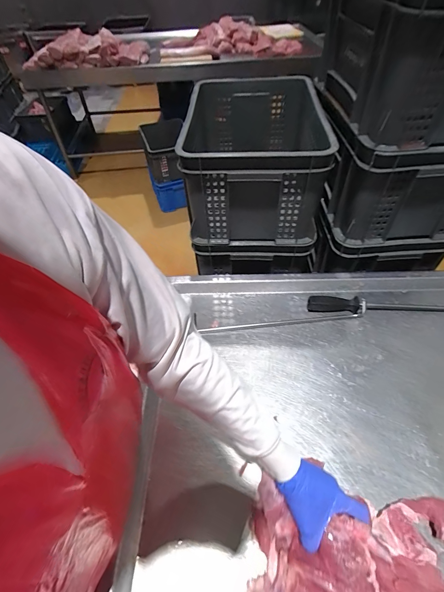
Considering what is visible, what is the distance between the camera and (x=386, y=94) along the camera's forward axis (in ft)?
2.055

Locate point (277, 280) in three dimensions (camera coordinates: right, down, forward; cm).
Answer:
(14.8, -4.3, 79.9)

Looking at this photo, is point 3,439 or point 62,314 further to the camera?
point 62,314

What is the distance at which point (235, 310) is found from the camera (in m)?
0.774

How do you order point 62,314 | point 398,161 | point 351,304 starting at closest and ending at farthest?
point 62,314, point 398,161, point 351,304

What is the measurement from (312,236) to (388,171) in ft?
0.795

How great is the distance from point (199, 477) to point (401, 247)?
0.774 metres

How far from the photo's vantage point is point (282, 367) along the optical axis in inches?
26.53

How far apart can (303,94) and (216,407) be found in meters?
0.981

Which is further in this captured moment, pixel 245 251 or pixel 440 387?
pixel 245 251

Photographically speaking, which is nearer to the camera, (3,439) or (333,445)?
(3,439)

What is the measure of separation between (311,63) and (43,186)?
277.8 cm

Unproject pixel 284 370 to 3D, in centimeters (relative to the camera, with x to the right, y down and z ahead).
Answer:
(14.1, 16.8, 67.0)

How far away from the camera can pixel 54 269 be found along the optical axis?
0.213 metres

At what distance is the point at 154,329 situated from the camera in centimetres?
36.5

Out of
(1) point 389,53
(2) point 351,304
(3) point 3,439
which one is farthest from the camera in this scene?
(2) point 351,304

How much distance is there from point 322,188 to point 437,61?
424 millimetres

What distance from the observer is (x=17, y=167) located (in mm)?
201

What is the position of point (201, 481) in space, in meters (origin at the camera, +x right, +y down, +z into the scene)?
(-0.036, 0.325, 0.521)

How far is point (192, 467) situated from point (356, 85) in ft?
3.035

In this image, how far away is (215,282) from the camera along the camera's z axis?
81.2 cm

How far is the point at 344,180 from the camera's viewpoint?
0.791m

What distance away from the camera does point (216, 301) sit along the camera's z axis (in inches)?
30.97
